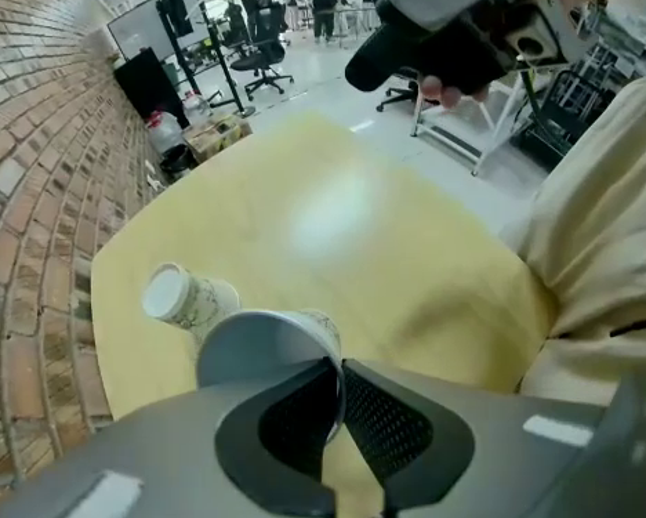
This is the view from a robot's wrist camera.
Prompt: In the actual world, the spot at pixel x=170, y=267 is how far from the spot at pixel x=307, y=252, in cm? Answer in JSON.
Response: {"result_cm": 15.2}

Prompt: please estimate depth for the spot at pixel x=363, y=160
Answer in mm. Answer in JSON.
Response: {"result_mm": 318}

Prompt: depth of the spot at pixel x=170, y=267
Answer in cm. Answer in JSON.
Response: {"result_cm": 17.8}

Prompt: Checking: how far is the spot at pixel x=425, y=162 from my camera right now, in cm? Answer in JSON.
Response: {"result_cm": 129.4}

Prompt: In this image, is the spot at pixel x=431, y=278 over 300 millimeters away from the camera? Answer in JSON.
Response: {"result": false}

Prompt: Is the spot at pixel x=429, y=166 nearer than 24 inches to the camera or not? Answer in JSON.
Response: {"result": false}

